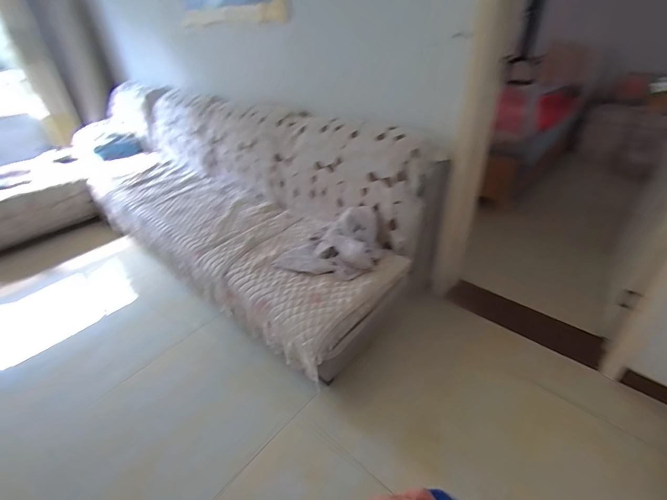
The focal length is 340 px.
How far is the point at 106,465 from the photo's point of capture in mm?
1546

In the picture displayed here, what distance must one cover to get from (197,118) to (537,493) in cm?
298.7

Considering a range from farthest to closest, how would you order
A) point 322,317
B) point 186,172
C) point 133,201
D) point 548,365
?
point 186,172
point 133,201
point 548,365
point 322,317

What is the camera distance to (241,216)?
197.9 cm

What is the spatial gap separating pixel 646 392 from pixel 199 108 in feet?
9.803

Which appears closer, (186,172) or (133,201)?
(133,201)

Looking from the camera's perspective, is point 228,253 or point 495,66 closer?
point 495,66

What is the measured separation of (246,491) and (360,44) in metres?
2.145

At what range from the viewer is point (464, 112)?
1.539 m

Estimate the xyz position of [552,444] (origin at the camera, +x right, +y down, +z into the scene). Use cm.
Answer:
(96.3, 85.3, 148.2)

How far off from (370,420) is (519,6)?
1.815 m

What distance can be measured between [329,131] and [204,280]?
1004 millimetres

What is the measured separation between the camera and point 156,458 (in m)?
1.502

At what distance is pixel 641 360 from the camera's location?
54.56 inches

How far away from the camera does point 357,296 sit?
146.0 cm

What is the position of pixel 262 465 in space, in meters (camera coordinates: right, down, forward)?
(-0.299, 0.907, 1.419)

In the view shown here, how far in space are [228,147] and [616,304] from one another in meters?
2.376

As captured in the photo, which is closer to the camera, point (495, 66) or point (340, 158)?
point (495, 66)

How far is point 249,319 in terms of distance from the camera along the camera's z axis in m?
1.668

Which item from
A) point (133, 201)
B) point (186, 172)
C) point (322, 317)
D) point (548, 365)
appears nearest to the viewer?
point (322, 317)

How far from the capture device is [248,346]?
5.673 feet

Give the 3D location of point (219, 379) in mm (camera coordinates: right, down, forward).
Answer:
(-603, 684, 1782)

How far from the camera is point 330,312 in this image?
1.396 meters
